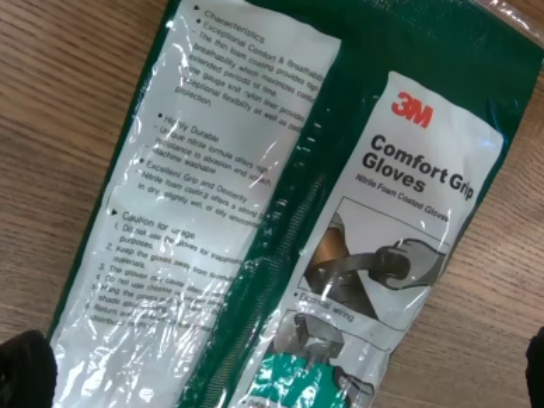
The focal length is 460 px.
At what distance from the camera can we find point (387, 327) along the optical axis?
0.175m

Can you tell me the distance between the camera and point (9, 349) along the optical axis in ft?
0.276

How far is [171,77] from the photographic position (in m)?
0.141

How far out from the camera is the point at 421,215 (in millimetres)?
169

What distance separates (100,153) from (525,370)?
0.136m

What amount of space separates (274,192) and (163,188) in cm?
3.6

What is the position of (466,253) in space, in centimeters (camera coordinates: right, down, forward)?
(8.5, 2.1, 19.6)

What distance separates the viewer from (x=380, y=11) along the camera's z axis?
153mm

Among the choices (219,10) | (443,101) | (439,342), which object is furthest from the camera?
(439,342)

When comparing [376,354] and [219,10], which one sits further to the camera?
[376,354]

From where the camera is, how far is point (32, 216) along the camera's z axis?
0.506 ft

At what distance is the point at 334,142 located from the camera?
0.155 metres

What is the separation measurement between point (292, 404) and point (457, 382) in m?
0.088

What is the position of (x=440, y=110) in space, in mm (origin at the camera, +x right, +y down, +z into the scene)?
(61, -34, 161)

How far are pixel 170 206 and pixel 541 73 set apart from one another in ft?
0.522

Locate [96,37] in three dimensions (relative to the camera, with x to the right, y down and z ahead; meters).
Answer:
(-0.056, -0.053, 0.146)

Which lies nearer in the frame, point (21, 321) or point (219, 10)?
point (219, 10)

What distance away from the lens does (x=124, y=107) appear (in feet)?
0.500

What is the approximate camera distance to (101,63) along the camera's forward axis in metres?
0.148

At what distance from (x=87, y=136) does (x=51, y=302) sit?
6.0 cm

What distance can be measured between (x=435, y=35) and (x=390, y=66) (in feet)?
0.074

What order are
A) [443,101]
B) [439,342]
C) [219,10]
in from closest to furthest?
[219,10], [443,101], [439,342]

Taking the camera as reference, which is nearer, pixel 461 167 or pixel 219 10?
pixel 219 10
